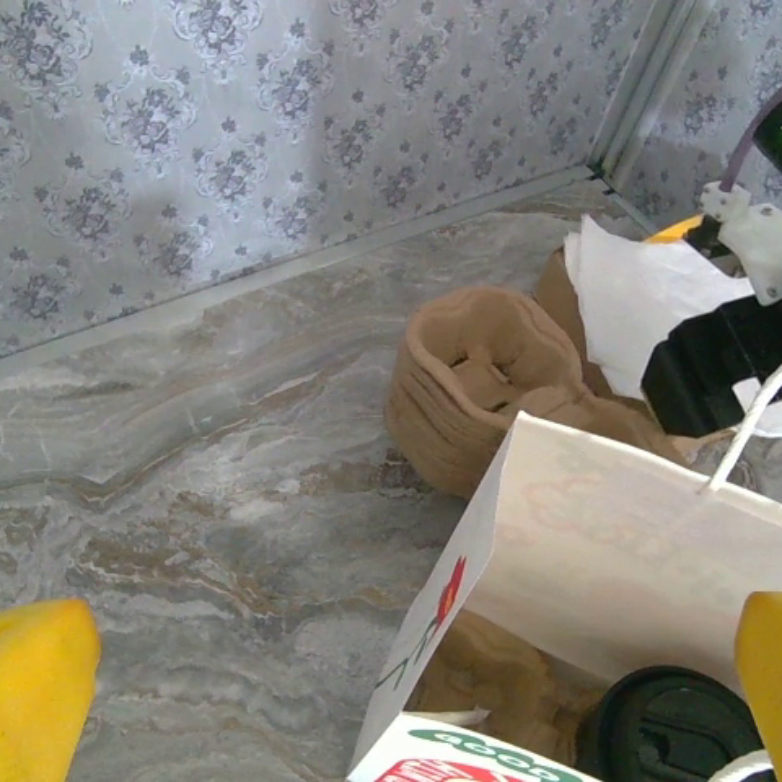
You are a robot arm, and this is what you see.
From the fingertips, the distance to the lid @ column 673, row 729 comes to 0.264 m.
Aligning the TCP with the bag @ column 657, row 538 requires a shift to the right.
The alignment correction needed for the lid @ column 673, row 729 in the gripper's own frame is 0.122 m to the right and 0.195 m down.
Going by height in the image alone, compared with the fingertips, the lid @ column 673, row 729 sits lower.
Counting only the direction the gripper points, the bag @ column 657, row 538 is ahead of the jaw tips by 0.141 m.
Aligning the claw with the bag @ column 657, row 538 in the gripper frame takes 0.100 m to the right and 0.094 m down.
